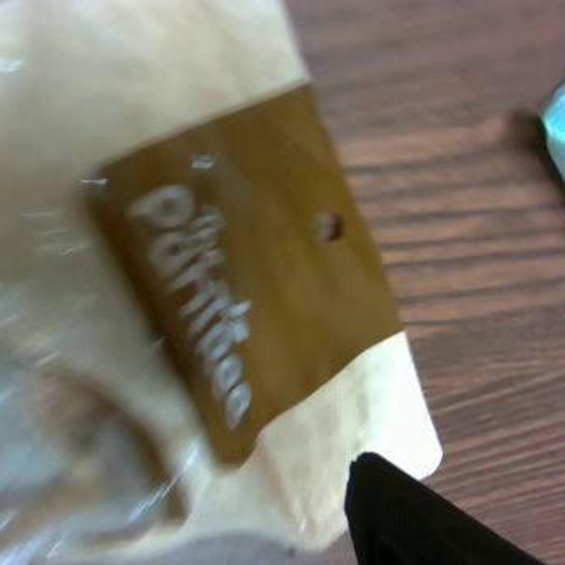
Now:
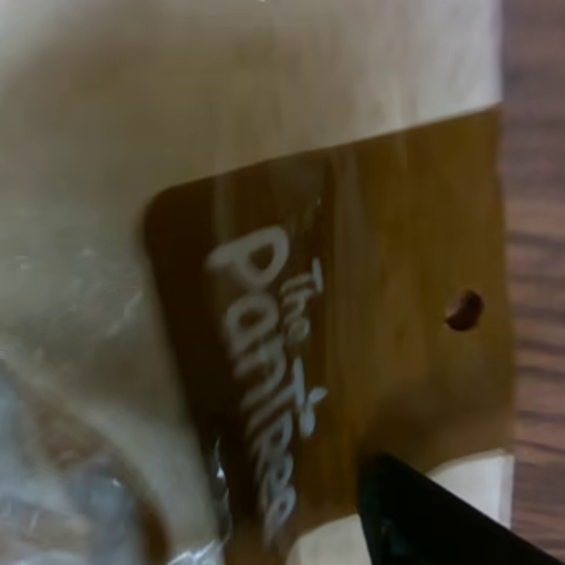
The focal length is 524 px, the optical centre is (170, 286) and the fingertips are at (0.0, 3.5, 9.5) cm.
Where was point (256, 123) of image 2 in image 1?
[138, 114]
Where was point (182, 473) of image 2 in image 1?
[157, 385]
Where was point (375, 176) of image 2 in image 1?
[234, 138]
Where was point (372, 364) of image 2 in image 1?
[278, 280]
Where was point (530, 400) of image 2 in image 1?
[402, 288]
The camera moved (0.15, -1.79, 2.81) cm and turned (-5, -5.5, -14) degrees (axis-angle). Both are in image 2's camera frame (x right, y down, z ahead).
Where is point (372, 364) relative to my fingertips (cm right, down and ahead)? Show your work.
In image 1: (278, 280)
Lens distortion: small
Without the rotation = (278, 280) rotated by (5, 5.5, 14) degrees = (335, 267)
Shift in y = 267 - 364 = -97 px
Pixels from centre = 267 - 286 = -19 px
Depth = (focal length * move down - pixels from centre * move ahead) / shift = (524 * (-1.79) - (-19) * 2.81) / (-97) = (-937.96 - (-53.39)) / (-97) = -884.57 / (-97) = 9.1 cm
Right of the camera = (x - centre x) * depth / focal length = (372 - 170) * 9.1 / 524 = 3.5 cm
Down from the camera = (y - centre y) * depth / focal length = (364 - 286) * 9.1 / 524 = 1.4 cm
Offset = (right, down, depth) - fingertips = (3.5, 1.4, 9.1) - (0.0, 3.5, 9.5) = (3.5, -2.1, -0.4) cm
Would the fingertips close on that exact spot? no
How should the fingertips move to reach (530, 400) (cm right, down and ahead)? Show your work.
In image 1: (402, 288)
Lens distortion: small
Without the rotation = (402, 288) rotated by (5, 5.5, 14) degrees = (462, 307)
Shift in y = 307 - 400 = -93 px
Pixels from centre = 307 - 286 = 21 px
Depth = (focal length * move down - pixels from centre * move ahead) / shift = (524 * (-1.79) - 21 * 2.81) / (-93) = (-937.96 - 59.01) / (-93) = -996.97 / (-93) = 10.7 cm
Right of the camera = (x - centre x) * depth / focal length = (530 - 170) * 10.7 / 524 = 7.4 cm
Down from the camera = (y - centre y) * depth / focal length = (400 - 286) * 10.7 / 524 = 2.3 cm
Offset = (right, down, depth) - fingertips = (7.4, 2.3, 10.7) - (0.0, 3.5, 9.5) = (7.4, -1.2, 1.2) cm
Would the fingertips close on that exact spot? no
